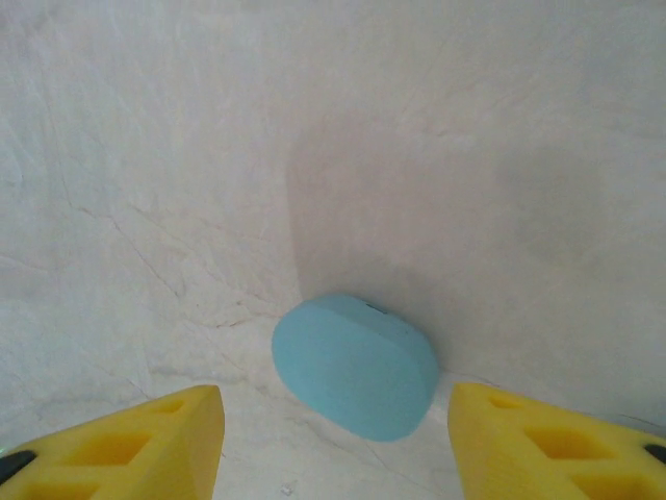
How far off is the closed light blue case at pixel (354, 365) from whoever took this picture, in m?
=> 0.135
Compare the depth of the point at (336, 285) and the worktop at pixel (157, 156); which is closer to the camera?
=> point at (336, 285)
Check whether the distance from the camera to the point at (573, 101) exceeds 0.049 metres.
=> yes
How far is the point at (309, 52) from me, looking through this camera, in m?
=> 0.154
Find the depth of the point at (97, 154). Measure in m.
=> 0.216
